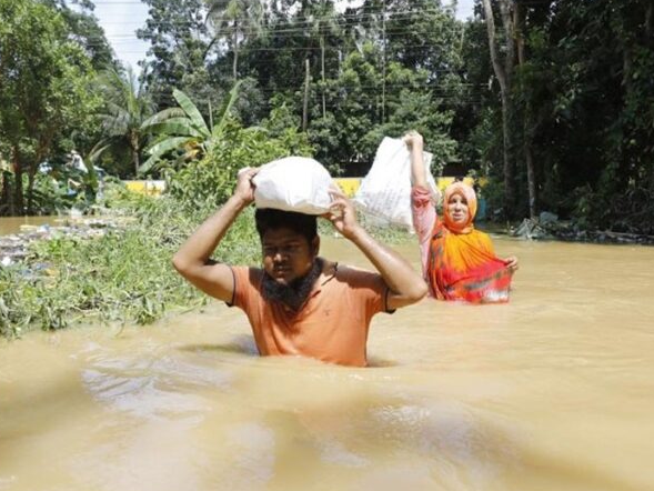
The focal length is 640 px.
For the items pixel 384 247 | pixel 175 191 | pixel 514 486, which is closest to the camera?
pixel 514 486

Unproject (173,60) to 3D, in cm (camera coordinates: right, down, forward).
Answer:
(-826, -997, 3455)

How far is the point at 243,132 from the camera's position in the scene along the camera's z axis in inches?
429

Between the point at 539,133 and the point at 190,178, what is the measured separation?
8.80 metres

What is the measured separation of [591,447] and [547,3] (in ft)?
52.1

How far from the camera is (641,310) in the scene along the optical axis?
16.0 feet

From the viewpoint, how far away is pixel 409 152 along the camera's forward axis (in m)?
5.15

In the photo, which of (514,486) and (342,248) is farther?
(342,248)

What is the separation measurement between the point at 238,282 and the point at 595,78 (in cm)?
1346

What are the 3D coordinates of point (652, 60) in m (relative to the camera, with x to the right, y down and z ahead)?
(6.20, -3.52, 12.04)

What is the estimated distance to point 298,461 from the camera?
1824 mm

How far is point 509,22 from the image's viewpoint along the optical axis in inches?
591

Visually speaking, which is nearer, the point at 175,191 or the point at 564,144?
the point at 175,191

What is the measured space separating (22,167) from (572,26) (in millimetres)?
14438

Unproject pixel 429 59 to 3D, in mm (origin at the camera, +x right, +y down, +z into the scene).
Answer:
(5142, -9348, 31964)

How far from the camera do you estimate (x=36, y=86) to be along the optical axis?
49.1 feet

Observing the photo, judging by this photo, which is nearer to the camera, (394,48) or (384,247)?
(384,247)

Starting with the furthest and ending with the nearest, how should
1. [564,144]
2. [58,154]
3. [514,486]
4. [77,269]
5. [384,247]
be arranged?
[58,154] → [564,144] → [77,269] → [384,247] → [514,486]

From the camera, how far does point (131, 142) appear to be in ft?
84.1

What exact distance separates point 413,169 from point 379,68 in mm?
26395

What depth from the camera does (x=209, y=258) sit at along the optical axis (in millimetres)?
2505

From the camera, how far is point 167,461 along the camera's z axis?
1852mm

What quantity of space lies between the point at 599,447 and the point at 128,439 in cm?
150
